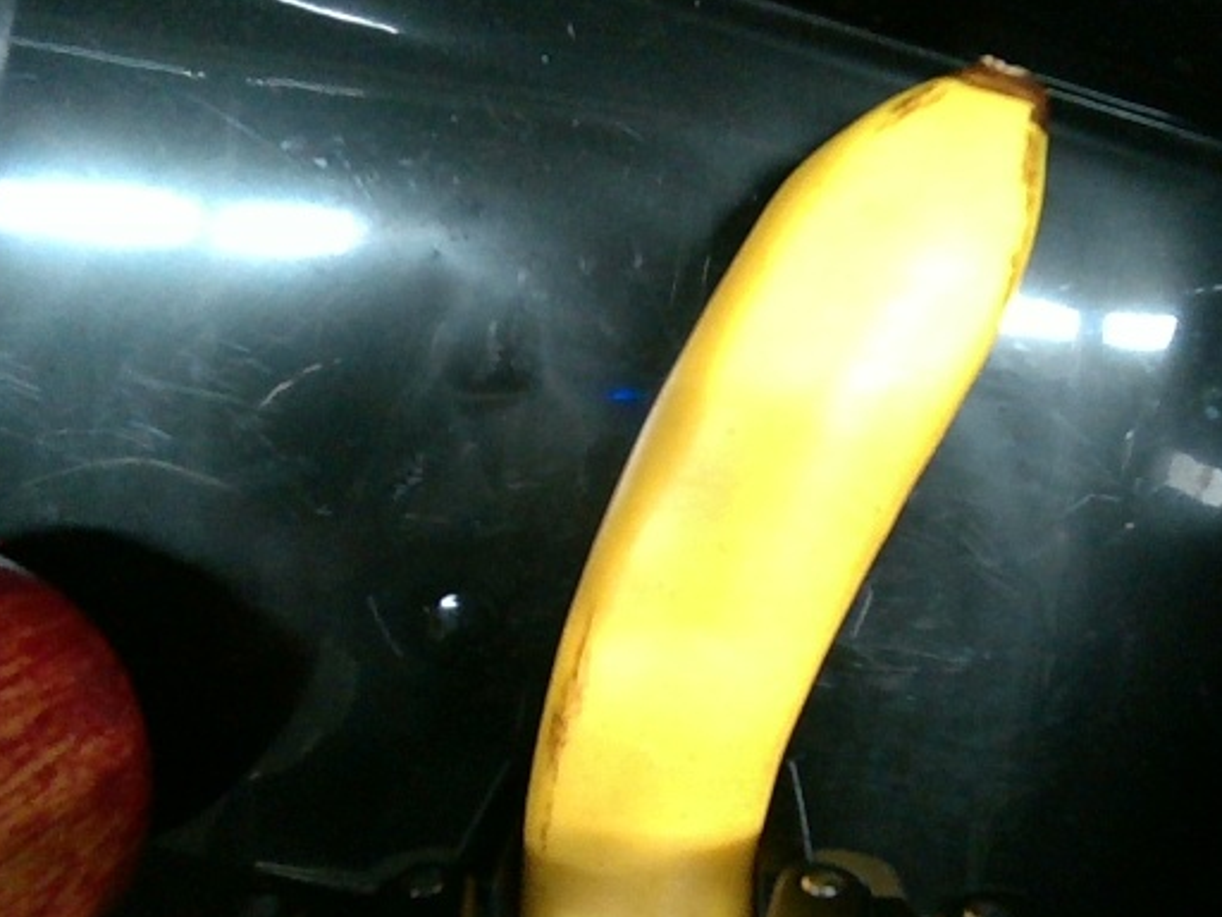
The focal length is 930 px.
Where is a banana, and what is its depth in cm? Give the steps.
Location: (836, 347)
Opposite edges: (613, 499), (854, 592)
Apparent span = sqrt((854 - 613)**2 + (592 - 499)**2) = 258 px
Actual span ~ 3.1 cm
Depth = focal length * actual span / apparent span = 930 * 3.1 / 258 = 11.2 cm
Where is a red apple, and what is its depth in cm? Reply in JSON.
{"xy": [41, 765], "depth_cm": 11.1}
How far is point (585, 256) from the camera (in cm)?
14.8
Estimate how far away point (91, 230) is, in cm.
14.4
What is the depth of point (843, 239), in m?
0.103
